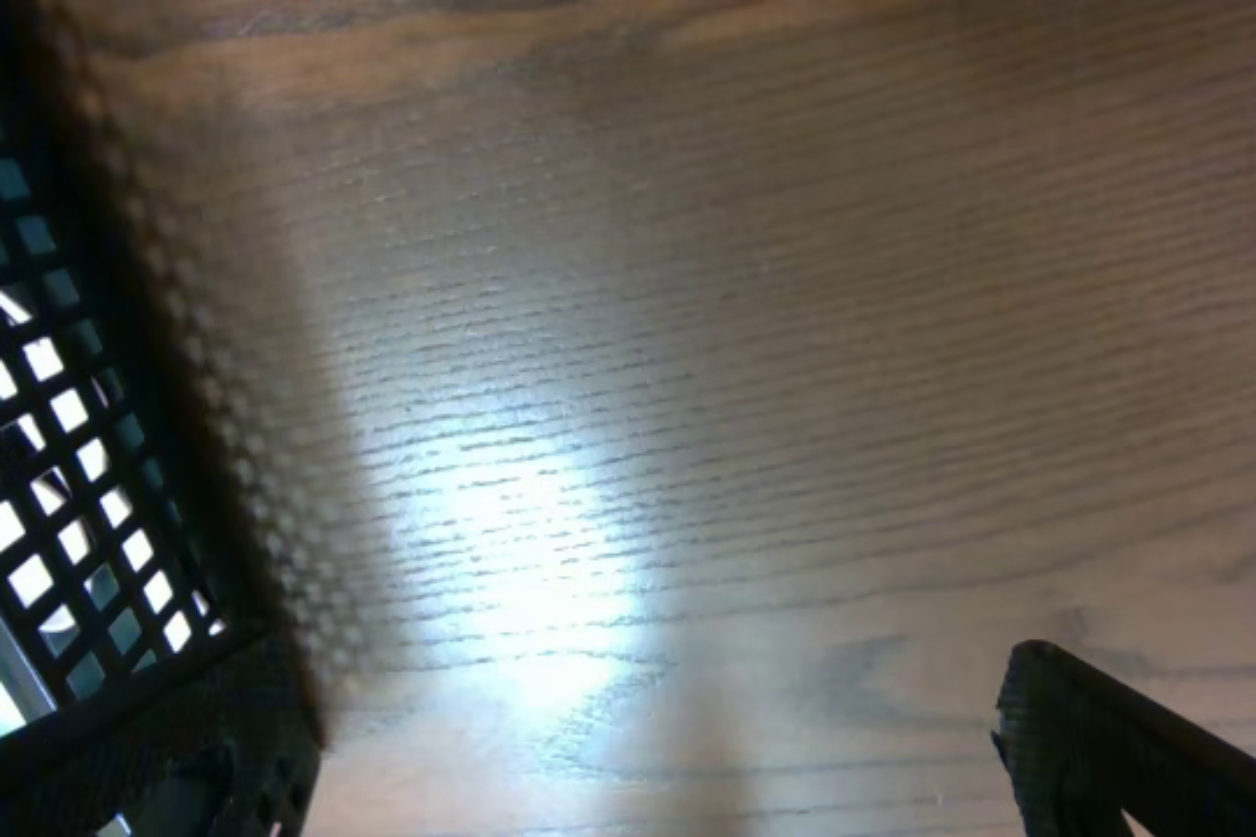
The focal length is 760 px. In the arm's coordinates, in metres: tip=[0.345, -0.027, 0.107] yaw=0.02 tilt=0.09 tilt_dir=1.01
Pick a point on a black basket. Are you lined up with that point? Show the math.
Black basket: pixel (70, 542)
Where the gripper would land: (619, 392)
Gap right in the picture ≈ -0.119 m
Gap up in the picture ≈ -0.017 m
Picture right, in the arm's axes = (cos(yaw), sin(yaw)) = (cos(0.02), sin(0.02)) = (1.000, 0.020)
Picture up, in the arm's axes = (-sin(yaw), cos(yaw)) = (-0.020, 1.000)
Move = gap right × picture right + gap up × picture up = -0.119 × (1.000, 0.020) + (-0.017) × (-0.020, 1.000) = (-0.119, -0.019) m
Goal = tip + move = (0.345, -0.027) + (-0.119, -0.019) = (0.226, -0.046) m
Length of the move = √((-0.119)² + (-0.019)²) = 0.121 m
Lined up (within 0.02 m)? 0.121 ≥ 0.02, so no
